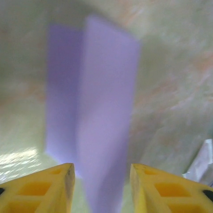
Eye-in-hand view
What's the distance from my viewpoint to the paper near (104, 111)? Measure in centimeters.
17.6cm
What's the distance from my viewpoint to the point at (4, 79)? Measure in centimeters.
10.9cm
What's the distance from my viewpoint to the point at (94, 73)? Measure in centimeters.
15.7cm
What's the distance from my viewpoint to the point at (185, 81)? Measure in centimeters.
27.8cm
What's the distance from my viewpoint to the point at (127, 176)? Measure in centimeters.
22.8cm
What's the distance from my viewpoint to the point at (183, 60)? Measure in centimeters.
25.8cm
